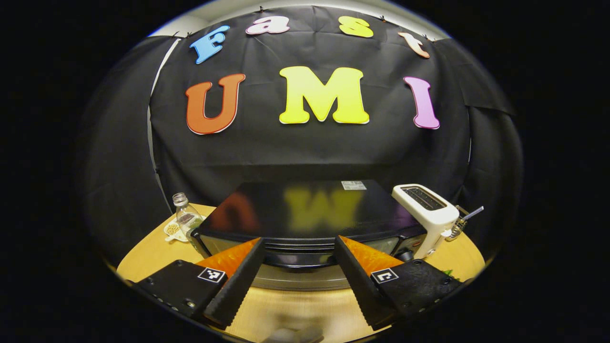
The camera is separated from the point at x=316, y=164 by 53.0 cm.
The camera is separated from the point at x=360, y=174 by 53.5 cm.
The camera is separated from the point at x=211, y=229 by 15.7 cm.
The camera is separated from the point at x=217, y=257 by 9.0 cm.
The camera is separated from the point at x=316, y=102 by 47.9 cm.
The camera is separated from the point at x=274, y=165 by 53.6 cm.
